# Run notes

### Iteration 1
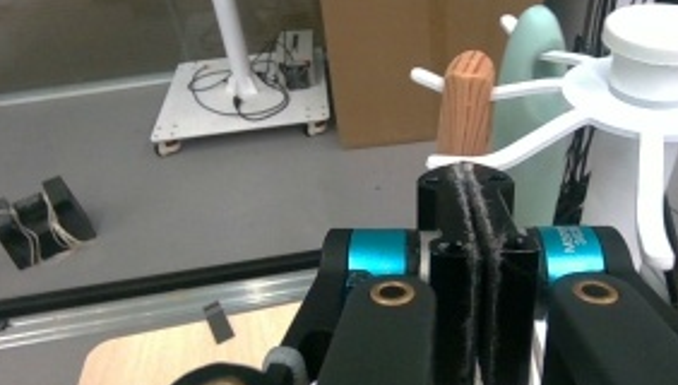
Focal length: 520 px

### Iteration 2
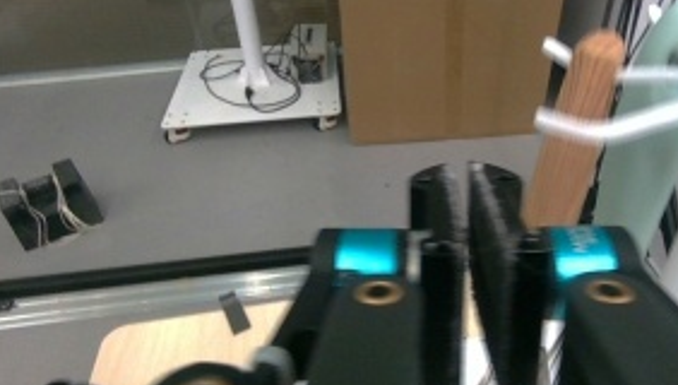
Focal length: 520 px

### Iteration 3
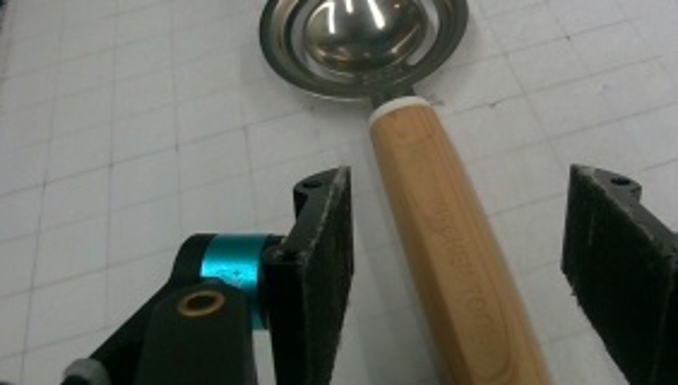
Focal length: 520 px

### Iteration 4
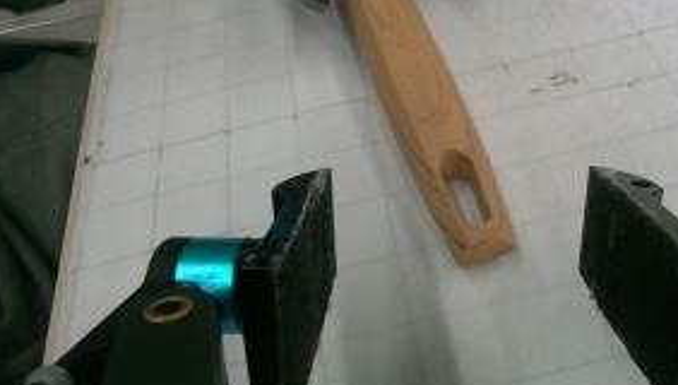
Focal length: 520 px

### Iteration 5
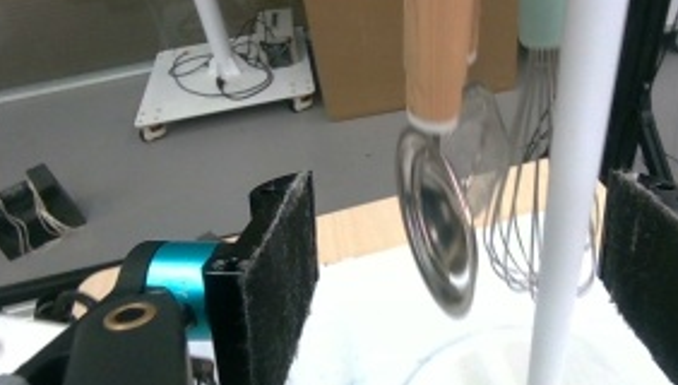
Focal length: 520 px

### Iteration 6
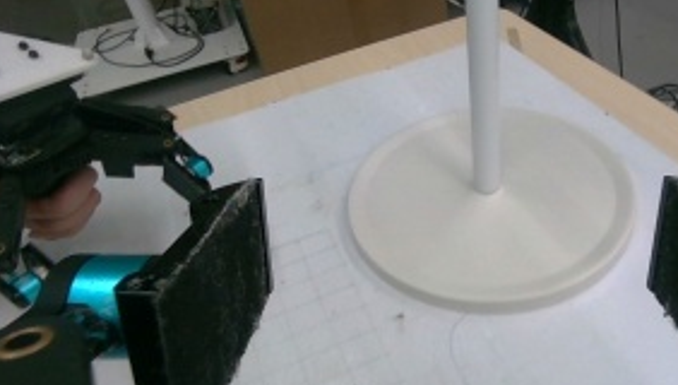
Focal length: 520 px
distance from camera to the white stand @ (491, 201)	37 cm.
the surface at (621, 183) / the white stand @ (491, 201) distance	9 cm.
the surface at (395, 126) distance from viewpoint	48 cm.
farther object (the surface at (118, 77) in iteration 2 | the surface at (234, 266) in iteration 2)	The surface at (118, 77) in iteration 2.
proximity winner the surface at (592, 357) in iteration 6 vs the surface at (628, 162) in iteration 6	The surface at (592, 357) in iteration 6.
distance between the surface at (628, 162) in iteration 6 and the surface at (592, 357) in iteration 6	18 cm.
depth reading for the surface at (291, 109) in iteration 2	202 cm.
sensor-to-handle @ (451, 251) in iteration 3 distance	13 cm.
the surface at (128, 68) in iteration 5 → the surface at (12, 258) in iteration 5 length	117 cm.
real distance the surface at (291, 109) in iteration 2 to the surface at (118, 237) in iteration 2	75 cm.
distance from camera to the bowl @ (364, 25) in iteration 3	19 cm.
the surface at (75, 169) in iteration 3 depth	19 cm.
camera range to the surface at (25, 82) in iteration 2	251 cm.
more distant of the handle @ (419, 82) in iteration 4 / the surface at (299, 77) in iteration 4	The surface at (299, 77) in iteration 4.
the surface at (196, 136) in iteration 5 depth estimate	198 cm.
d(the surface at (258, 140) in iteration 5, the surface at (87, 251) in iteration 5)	63 cm.
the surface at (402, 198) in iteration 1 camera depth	168 cm.
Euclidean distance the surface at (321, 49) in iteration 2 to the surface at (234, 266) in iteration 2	105 cm.
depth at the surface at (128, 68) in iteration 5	253 cm.
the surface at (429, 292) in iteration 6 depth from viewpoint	32 cm.
